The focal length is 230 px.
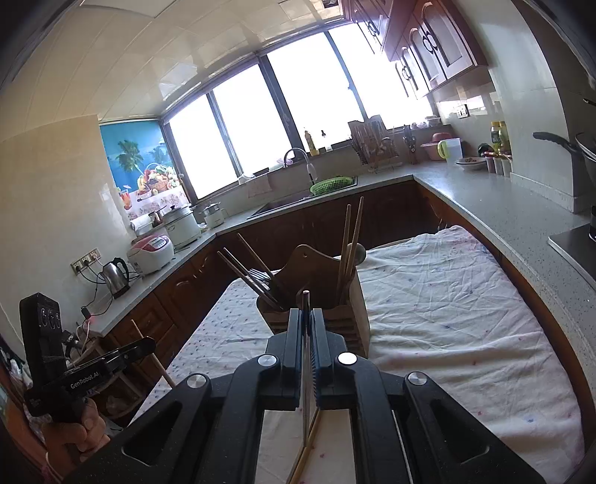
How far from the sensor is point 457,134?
1272 millimetres

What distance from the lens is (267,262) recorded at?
1.644 m

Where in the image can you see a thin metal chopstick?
(306, 372)

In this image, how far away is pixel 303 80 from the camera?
5.306 ft

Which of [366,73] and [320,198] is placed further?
[366,73]

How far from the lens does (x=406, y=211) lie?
1.250 metres

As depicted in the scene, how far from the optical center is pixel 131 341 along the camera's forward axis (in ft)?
2.740

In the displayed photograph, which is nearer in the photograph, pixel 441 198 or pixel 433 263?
pixel 433 263

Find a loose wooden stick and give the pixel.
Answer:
(306, 454)

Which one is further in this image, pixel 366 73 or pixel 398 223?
pixel 366 73

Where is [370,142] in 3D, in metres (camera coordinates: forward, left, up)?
(1.420, -0.472, 0.796)

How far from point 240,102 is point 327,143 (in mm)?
1003

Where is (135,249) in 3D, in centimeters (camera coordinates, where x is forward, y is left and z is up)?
(115.6, 104.5, 3.8)

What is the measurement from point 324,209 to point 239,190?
1.020 meters

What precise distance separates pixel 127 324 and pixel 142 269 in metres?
0.460

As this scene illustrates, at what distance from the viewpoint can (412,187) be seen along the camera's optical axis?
3.856 ft

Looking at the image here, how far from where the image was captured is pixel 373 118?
1425 mm

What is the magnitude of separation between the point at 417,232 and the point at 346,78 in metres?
1.446

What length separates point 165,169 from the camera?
201.3 cm
